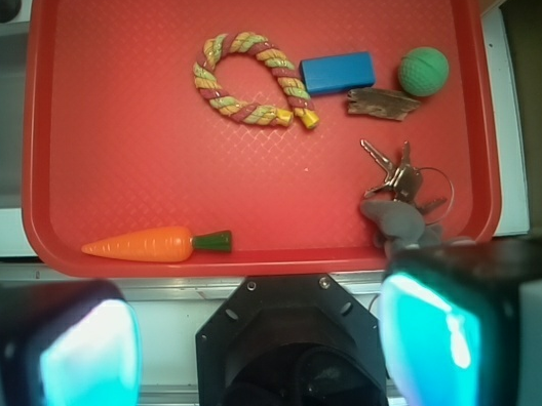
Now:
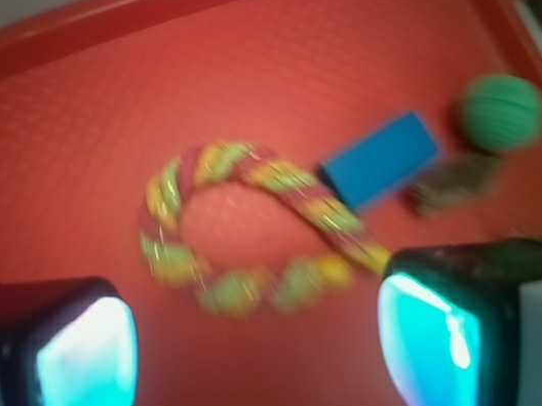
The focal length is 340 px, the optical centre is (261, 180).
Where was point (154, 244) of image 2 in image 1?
[200, 68]
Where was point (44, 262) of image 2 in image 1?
[146, 56]
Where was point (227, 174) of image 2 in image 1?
[248, 49]
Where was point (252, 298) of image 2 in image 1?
[237, 109]
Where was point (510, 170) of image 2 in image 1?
[422, 114]
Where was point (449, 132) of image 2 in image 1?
[390, 77]
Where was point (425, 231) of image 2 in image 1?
[348, 121]
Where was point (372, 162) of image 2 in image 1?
[329, 68]
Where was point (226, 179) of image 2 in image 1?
[249, 51]
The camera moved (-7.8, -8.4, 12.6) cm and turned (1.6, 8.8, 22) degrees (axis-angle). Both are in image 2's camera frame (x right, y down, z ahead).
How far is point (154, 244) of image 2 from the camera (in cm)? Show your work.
Same point in image 1: (200, 68)
Lens distortion: small
Without the rotation = (200, 68) rotated by (-1.6, -8.8, -22) degrees = (108, 115)
Parallax in y = 115 − 244 = -129 px
Pixels from centre = 115 − 180 = -65 px
Depth = (focal length × move down − pixels from centre × move ahead) / parallax = (340 × (-8.4) − (-65) × 12.6) / (-129) = (-2856 − (-819)) / (-129) = -2037 / (-129) = 15.8 cm
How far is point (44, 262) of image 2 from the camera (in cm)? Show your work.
Same point in image 1: (146, 56)
Lens distortion: too large to triangulate
Depth ≈ 14.9 cm
